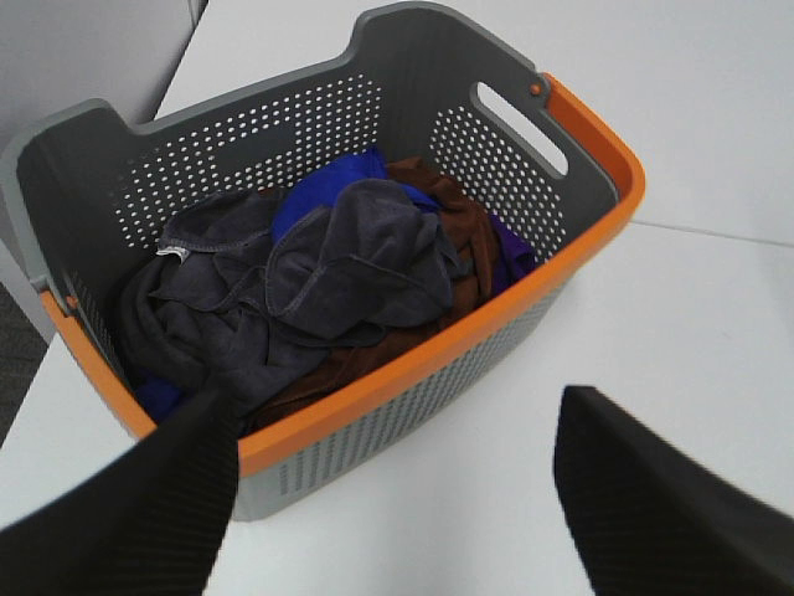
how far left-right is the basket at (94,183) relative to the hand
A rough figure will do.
21 centimeters to the left

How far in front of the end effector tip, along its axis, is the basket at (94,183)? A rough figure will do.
about 33 centimeters

